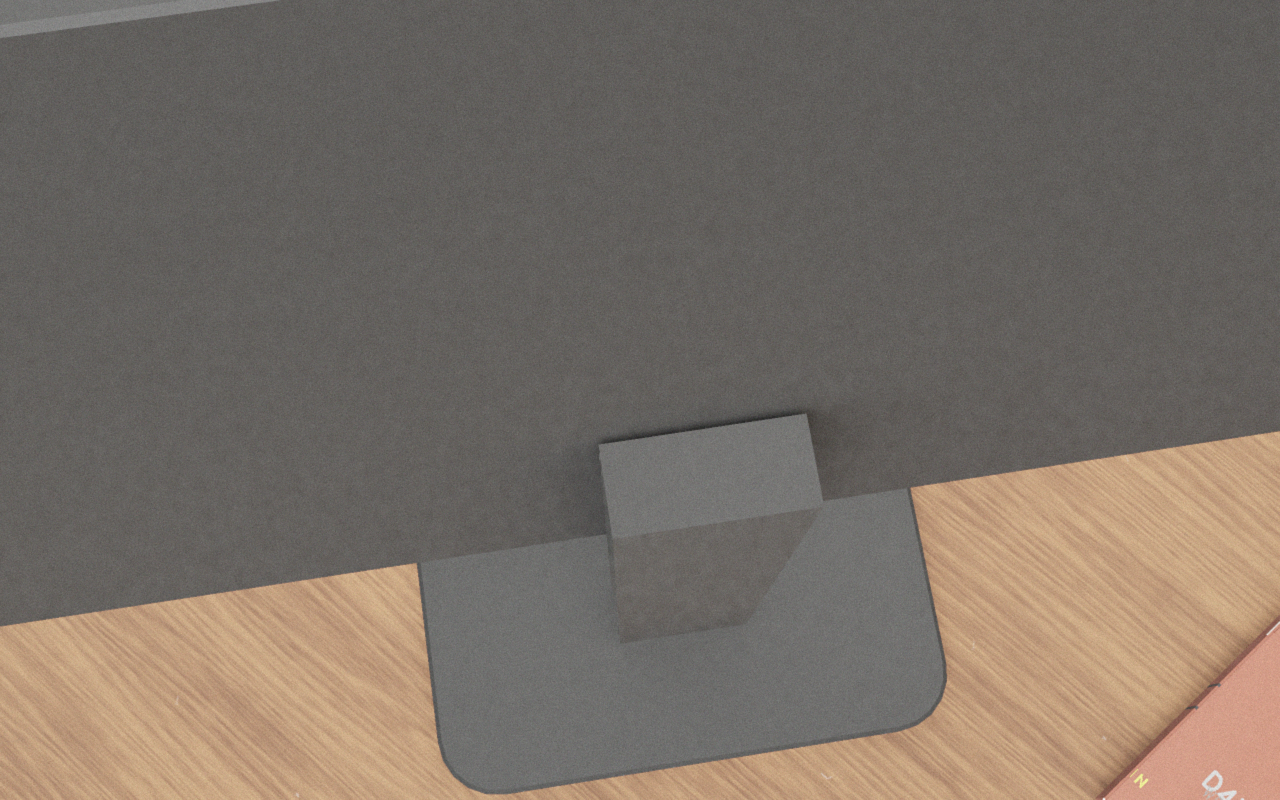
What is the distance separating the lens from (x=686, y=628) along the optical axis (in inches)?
24.62

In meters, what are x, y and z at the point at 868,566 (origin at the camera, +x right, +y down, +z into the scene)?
(0.100, 0.073, 0.653)

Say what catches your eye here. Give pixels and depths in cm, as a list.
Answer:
- monitor (626,292): 28.0 cm

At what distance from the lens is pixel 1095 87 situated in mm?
223

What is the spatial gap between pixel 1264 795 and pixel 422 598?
36.5 cm

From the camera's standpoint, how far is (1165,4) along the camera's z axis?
0.201 metres

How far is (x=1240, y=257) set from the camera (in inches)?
12.63

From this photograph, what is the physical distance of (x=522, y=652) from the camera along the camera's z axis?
0.643 meters

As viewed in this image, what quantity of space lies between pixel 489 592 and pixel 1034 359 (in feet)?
1.081

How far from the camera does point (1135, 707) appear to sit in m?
0.648

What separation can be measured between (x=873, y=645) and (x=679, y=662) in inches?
3.30

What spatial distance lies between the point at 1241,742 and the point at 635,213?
1.628ft

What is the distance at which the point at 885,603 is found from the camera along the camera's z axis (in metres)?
0.649

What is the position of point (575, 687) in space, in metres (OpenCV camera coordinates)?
(-0.027, 0.123, 0.639)

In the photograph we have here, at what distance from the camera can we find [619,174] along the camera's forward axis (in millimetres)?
227

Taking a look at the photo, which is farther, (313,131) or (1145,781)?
(1145,781)

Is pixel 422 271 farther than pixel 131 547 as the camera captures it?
No

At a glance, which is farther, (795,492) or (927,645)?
(927,645)
